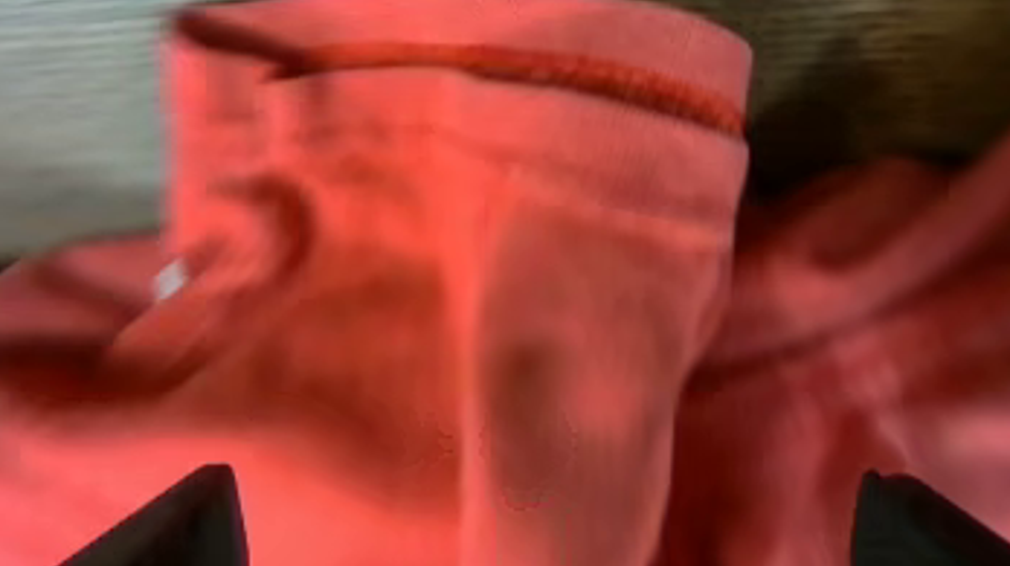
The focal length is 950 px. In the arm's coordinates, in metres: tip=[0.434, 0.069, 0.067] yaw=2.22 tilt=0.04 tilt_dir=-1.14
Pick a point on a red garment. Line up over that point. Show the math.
Red garment: at (549, 413)
Where the gripper would land: (581, 267)
Gap right in the image ~ -0.004 m
Gap up in the image ~ -0.021 m
Image right, in the arm's axes = (cos(yaw), sin(yaw)) = (cos(2.22), sin(2.22)) = (-0.605, 0.797)
Image up, in the arm's axes = (-sin(yaw), cos(yaw)) = (-0.797, -0.605)
Move = gap right * image right + gap up * image up = -0.004 * (-0.605, 0.797) + (-0.021) * (-0.797, -0.605) = (0.019, 0.010) m
New position = tip + move = (0.434, 0.069) + (0.019, 0.010) = (0.453, 0.079) m
Length of the move = sqrt(0.019**2 + 0.010**2) = 0.021 m
Already lined up (within 0.02 m)? 0.021 >= 0.02, so no
